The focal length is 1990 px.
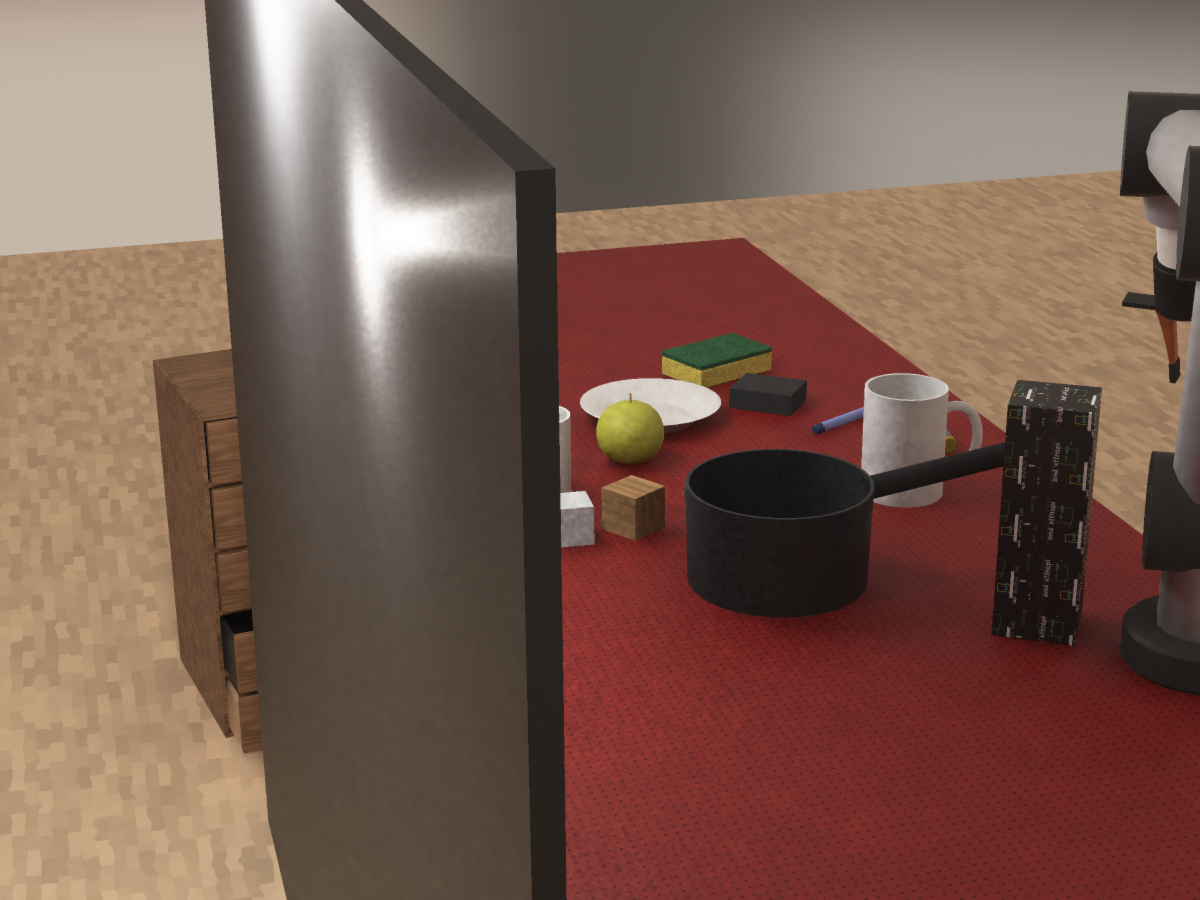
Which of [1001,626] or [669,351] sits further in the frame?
[669,351]

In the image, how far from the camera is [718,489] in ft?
6.113

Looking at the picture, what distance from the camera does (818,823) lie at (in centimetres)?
143.4

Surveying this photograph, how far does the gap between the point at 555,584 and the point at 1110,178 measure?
6.333 m

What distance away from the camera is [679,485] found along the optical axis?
204.0 centimetres

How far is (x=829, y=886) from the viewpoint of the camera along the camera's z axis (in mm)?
1359

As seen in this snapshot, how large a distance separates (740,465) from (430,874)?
563 millimetres

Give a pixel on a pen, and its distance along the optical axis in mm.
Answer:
(838, 421), 2191 mm

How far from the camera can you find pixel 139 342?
17.513 ft

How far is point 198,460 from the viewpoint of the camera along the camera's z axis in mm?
3174

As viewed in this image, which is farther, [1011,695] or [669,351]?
[669,351]

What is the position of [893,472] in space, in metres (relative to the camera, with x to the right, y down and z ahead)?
(0.267, 0.020, 1.805)

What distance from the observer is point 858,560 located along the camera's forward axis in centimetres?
176.8

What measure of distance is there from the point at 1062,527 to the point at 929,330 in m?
3.781

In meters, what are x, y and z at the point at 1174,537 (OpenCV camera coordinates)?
(0.457, 0.070, 1.581)

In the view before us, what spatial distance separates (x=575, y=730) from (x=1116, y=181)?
582.6 cm

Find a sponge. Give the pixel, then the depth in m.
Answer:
(716, 360), 2.322 m

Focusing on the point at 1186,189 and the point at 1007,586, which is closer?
the point at 1186,189

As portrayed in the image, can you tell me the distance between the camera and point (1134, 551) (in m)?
1.878
